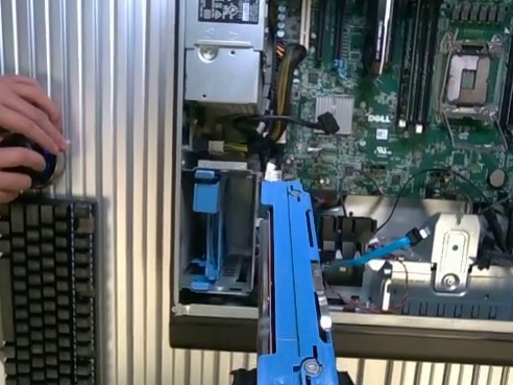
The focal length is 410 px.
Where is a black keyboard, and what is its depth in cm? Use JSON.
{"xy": [47, 235], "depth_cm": 51.2}
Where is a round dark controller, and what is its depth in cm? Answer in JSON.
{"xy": [43, 177], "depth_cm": 51.3}
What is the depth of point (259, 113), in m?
0.416
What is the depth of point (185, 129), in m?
0.375
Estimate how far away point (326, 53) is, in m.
0.482
